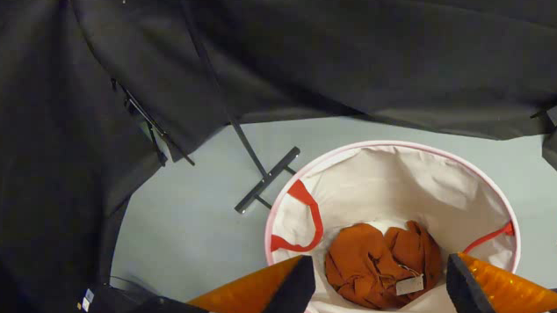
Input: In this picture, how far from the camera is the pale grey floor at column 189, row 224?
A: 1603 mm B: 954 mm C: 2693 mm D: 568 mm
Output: B: 954 mm
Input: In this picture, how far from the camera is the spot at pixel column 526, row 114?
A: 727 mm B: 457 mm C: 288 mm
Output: A: 727 mm
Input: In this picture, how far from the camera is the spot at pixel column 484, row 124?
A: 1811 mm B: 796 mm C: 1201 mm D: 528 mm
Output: B: 796 mm
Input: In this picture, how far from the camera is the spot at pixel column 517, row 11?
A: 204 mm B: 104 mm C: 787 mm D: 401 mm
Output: D: 401 mm
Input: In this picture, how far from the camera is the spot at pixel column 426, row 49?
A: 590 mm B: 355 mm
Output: A: 590 mm
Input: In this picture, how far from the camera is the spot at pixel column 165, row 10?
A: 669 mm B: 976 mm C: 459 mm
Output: A: 669 mm
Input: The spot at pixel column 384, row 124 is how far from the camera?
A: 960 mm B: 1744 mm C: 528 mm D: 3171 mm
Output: A: 960 mm
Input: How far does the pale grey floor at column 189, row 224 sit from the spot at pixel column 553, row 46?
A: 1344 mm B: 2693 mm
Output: A: 1344 mm
